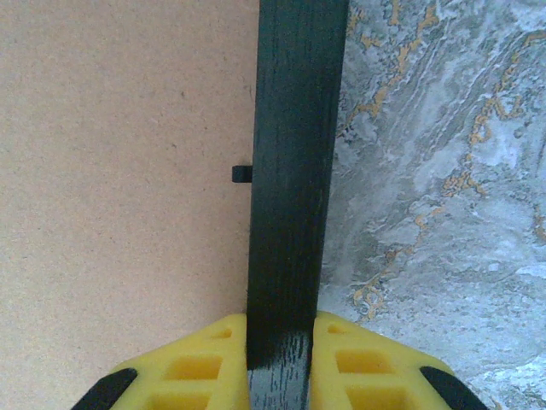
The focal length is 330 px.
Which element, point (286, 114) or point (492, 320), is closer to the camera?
point (286, 114)

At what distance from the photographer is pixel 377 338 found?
0.074 meters

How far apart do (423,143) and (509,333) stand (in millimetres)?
67

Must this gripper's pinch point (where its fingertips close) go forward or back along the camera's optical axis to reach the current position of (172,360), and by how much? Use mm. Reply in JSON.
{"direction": "back", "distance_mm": 25}

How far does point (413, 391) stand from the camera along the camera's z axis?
56 millimetres

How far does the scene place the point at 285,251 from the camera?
0.082 m

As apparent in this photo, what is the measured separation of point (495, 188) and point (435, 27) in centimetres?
4.7

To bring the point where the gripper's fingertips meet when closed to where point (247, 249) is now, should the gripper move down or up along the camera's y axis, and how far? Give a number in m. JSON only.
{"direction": "up", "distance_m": 0.021}

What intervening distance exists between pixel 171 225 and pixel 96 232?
0.095 feet

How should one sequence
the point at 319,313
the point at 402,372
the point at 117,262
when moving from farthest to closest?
the point at 117,262, the point at 319,313, the point at 402,372

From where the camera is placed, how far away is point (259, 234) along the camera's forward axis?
82 millimetres

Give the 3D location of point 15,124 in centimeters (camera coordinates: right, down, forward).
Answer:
(-8.8, -2.8, 11.2)

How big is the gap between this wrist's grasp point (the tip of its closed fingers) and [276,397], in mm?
18

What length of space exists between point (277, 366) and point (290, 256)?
0.032 m

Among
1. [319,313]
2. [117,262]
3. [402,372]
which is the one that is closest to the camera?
[402,372]

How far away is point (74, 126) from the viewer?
10.9cm

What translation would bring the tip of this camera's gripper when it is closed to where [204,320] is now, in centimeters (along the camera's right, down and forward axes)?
(-2.6, 0.6, 2.7)

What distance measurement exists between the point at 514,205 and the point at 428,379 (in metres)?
0.062

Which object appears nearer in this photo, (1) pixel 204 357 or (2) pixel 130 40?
(1) pixel 204 357

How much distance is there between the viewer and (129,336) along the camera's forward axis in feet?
0.421

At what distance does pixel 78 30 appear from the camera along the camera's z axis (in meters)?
0.100

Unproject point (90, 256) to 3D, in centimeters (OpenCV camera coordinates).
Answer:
(-6.7, 1.9, 12.1)

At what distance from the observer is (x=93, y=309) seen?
0.128 metres

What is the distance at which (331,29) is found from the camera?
0.071 m

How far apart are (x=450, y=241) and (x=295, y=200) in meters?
0.054

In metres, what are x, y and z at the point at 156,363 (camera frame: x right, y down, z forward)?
(-0.024, 0.032, 0.066)

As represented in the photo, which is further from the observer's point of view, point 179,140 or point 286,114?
point 179,140
